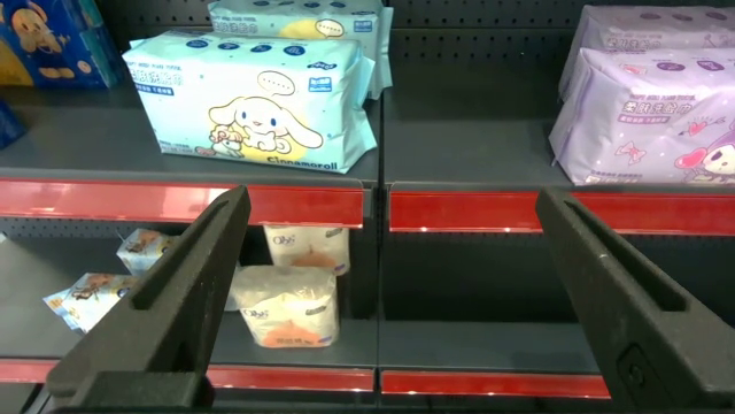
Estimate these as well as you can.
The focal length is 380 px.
[request] Compute the depth of the spot at pixel (463, 166) in camera coordinates. (Unit: cm)
[reply] 38.3
[request] Relative to the spot at pixel (634, 45), how far back does the spot at pixel (47, 31) sit (cm)?
[reply] 8.8
[request] Depth of the spot at pixel (407, 205) from the viewer (cm)?
[reply] 36.2
[request] Guess how far the spot at pixel (39, 182) is from the lens. (Unit: cm)
[reply] 37.6
[request] Roughly how far is the spot at pixel (39, 182) from the spot at pixel (463, 166) in the actual scene (cm)?
[reply] 42.4
[request] Looking at this photo, what's the depth of the spot at pixel (708, 224) (cm)?
[reply] 36.0
